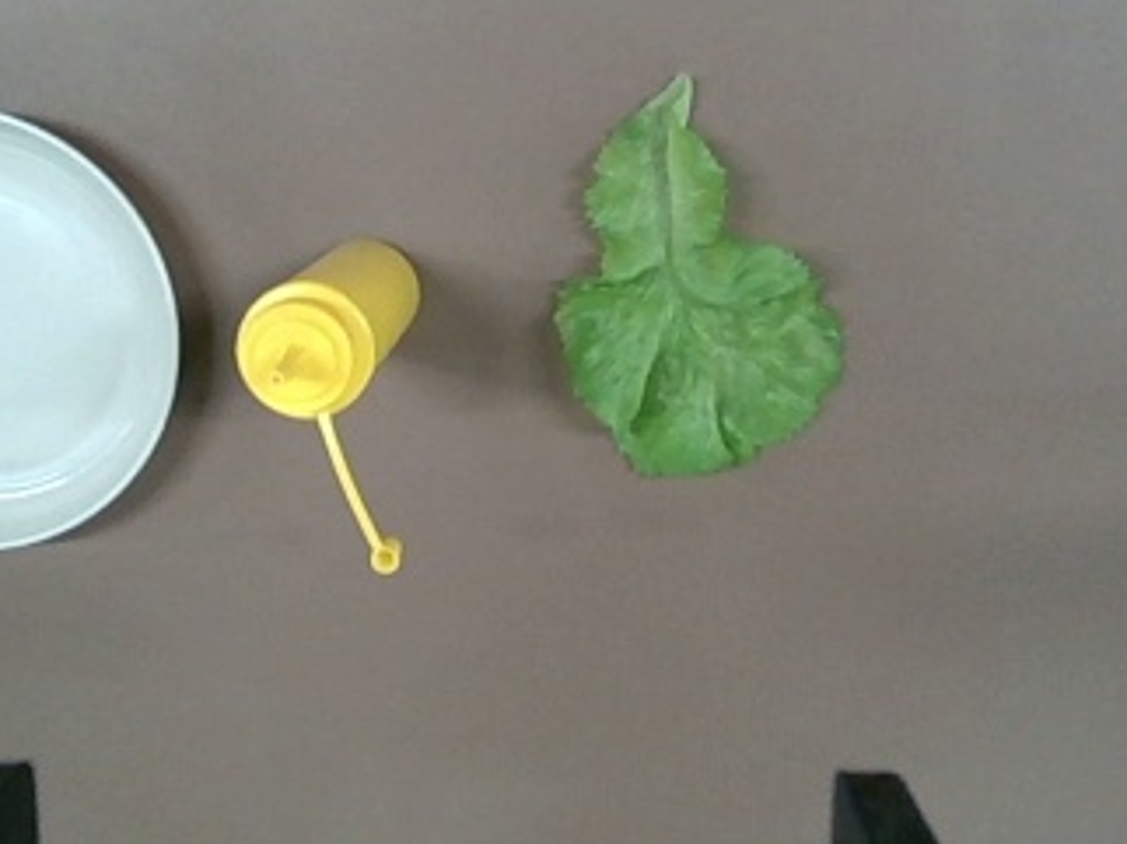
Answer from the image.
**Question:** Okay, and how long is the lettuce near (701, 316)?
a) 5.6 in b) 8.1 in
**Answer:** a

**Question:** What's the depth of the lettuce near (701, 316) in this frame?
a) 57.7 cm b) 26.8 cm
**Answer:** a

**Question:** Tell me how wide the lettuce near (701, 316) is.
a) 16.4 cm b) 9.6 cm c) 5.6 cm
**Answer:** b

